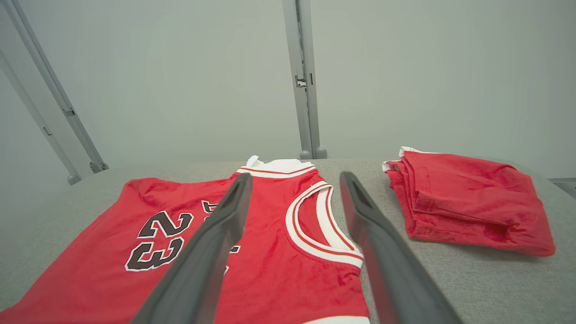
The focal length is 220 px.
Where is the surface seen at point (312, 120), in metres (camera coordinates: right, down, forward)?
(0.086, -0.134, 0.748)

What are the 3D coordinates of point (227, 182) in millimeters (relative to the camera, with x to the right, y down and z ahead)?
(-111, 41, 419)

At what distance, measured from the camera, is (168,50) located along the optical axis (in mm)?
707

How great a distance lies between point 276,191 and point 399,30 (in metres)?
0.556

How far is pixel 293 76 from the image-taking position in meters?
0.684

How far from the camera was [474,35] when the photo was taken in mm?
557

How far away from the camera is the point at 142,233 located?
31.2 cm

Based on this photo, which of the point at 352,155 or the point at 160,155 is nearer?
the point at 352,155

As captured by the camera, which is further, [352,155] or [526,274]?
[352,155]

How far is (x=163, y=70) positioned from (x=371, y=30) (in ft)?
2.192

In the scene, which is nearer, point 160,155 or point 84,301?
point 84,301

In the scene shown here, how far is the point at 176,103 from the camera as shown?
789 mm

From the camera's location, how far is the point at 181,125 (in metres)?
0.828

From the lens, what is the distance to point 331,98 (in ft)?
2.315

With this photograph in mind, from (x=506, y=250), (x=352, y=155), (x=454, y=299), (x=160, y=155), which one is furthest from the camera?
(x=160, y=155)

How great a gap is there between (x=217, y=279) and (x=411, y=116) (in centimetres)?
76.1

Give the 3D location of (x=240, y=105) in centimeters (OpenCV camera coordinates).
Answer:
(-15.7, -18.7, 75.4)

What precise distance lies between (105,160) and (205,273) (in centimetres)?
121.7

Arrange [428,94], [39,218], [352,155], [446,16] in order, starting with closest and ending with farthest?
1. [39,218]
2. [446,16]
3. [428,94]
4. [352,155]

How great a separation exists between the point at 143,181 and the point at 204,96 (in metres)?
0.445

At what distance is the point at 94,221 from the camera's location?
369 millimetres

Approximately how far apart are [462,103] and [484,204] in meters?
0.559

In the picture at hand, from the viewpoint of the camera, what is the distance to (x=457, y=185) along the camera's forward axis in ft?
0.867
